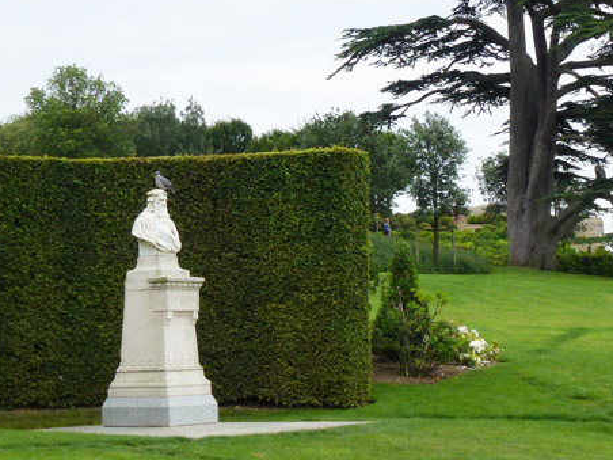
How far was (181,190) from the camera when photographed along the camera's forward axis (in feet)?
58.7

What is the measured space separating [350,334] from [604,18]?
68.4 feet

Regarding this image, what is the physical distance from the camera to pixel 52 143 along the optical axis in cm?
5648

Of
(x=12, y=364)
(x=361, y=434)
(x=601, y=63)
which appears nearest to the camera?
(x=361, y=434)

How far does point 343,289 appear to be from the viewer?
17.2 m

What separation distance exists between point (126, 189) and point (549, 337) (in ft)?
31.0

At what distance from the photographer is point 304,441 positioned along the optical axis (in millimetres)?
13326

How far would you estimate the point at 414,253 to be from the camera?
38.3 m

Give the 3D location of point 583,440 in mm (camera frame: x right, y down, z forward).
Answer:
(3440, 2602, 14236)

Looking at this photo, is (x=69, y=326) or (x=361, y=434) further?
(x=69, y=326)

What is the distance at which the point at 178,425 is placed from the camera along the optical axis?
14.7 meters

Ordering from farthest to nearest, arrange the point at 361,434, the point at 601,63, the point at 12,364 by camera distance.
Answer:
the point at 601,63 > the point at 12,364 > the point at 361,434

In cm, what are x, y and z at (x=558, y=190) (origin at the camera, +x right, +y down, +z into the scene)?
(870, -137, 3922)

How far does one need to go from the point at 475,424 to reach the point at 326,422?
1.99 metres

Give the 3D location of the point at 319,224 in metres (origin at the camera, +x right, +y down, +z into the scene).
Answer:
(0.20, -0.09, 17.33)

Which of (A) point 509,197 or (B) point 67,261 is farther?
(A) point 509,197

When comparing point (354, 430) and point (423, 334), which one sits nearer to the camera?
point (354, 430)

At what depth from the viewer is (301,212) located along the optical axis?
17.4 meters

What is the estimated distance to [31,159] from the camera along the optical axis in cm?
1684

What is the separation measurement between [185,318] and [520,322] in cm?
1167

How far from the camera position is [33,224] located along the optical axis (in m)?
16.9

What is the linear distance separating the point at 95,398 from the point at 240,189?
3.89 m

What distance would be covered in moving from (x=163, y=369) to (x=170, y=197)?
3.80 meters
